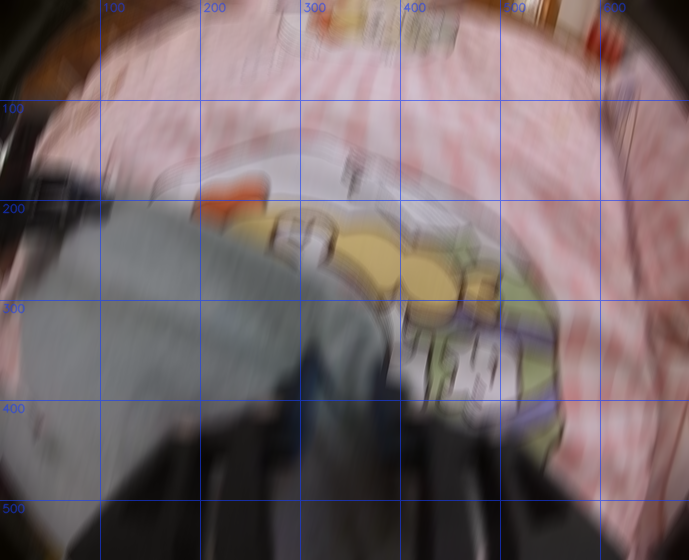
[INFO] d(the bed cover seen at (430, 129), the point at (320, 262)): 0.15 meters.
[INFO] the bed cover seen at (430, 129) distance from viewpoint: 0.18 meters.
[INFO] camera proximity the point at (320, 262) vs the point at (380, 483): The point at (380, 483).
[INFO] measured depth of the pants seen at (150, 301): 0.12 meters.
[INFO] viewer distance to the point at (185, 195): 0.16 meters.
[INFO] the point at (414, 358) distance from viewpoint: 0.12 meters.
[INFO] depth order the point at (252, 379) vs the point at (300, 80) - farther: The point at (300, 80).
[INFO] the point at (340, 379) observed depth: 0.11 meters.
